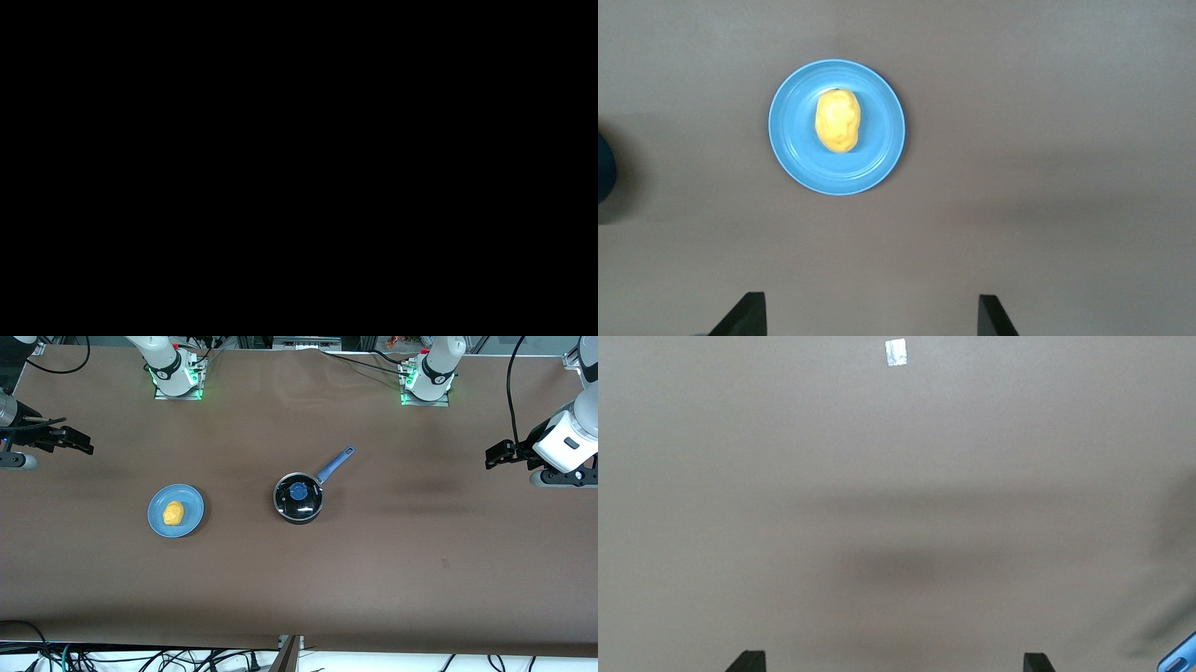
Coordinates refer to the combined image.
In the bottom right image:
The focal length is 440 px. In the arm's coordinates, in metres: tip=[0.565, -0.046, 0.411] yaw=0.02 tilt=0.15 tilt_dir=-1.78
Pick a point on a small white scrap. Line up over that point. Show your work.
Small white scrap: at (896, 353)
Going straight down, the gripper lands at: (925, 470)
Offset right in the picture ≈ -0.035 m
Offset up in the picture ≈ 0.147 m
Picture right, in the arm's axes = (cos(yaw), sin(yaw)) = (cos(0.02), sin(0.02)) = (1.000, 0.020)
Picture up, in the arm's axes = (-sin(yaw), cos(yaw)) = (-0.020, 1.000)
Move = offset right × picture right + offset up × picture up = -0.035 × (1.000, 0.020) + 0.147 × (-0.020, 1.000) = (-0.038, 0.146) m
Goal = tip + move = (0.565, -0.046) + (-0.038, 0.146) = (0.527, 0.100) m
Distance to move = √((-0.038)² + 0.146²) = 0.151 m
Already lined up (within 0.02 m)? 0.151 ≥ 0.02, so no
